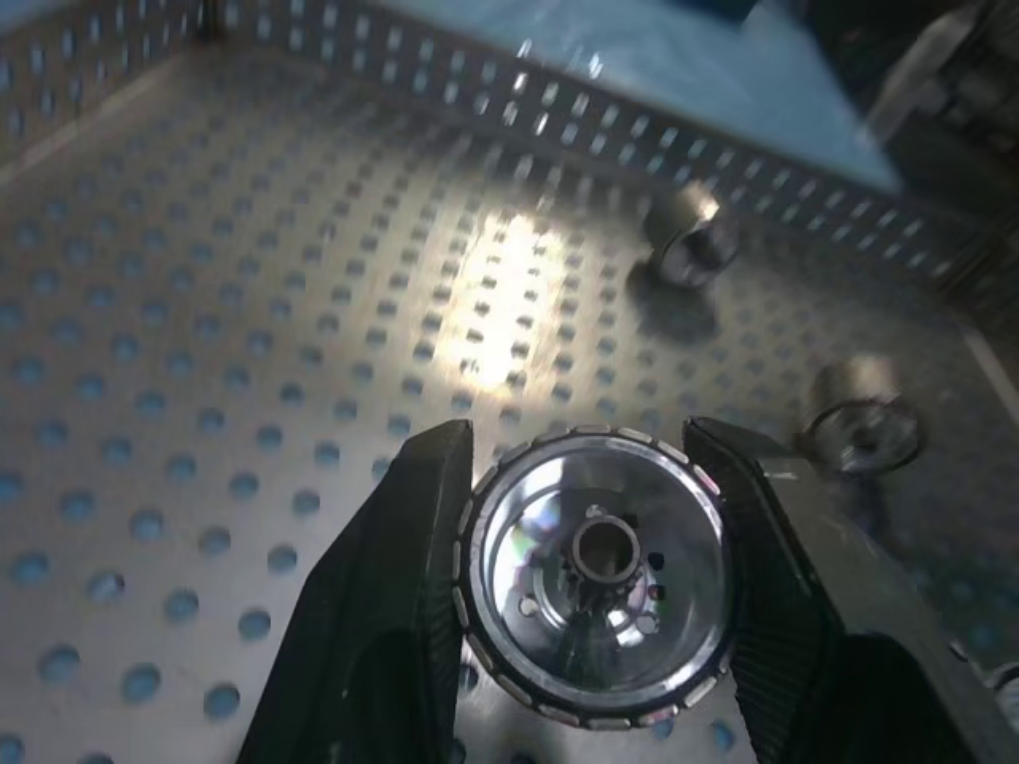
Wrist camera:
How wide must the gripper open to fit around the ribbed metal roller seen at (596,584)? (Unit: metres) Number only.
0.036

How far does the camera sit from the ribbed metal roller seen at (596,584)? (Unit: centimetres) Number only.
8.0

